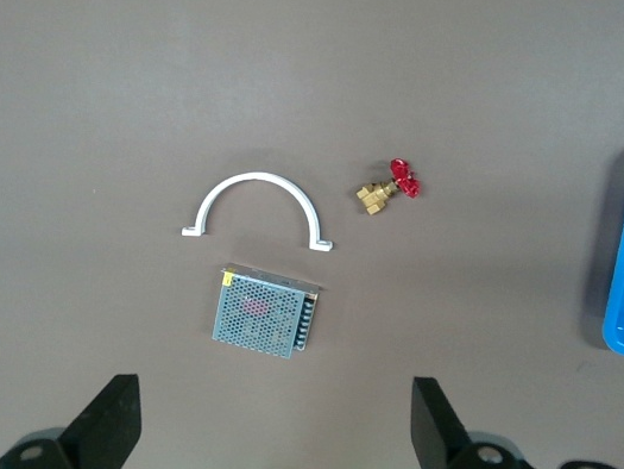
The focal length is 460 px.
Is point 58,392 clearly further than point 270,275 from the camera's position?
Yes

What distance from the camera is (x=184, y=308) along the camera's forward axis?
25.91 inches

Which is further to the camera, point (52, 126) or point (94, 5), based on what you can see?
point (52, 126)

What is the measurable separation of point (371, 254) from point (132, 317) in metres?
0.358

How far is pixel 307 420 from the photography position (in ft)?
2.219

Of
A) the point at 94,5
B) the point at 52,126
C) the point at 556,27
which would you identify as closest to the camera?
the point at 556,27

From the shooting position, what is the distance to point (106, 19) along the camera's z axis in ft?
1.915

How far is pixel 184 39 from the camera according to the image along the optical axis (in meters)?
0.580

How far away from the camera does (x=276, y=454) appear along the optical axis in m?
0.693

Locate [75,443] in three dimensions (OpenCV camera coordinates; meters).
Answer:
(-0.059, 0.052, 0.114)

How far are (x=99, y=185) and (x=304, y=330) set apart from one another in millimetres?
347

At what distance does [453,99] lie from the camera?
22.23 inches

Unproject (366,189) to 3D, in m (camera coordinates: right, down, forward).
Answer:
(0.068, -0.056, 0.580)

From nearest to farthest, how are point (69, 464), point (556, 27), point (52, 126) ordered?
point (69, 464)
point (556, 27)
point (52, 126)

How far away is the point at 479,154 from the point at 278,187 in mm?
258

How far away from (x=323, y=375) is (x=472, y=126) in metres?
0.390

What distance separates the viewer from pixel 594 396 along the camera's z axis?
628 mm

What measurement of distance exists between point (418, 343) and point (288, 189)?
10.86 inches

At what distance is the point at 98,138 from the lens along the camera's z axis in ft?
2.027

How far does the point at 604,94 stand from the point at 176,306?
0.616 m

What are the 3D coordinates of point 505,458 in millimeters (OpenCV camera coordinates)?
(44, 50, 104)

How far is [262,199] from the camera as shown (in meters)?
0.614
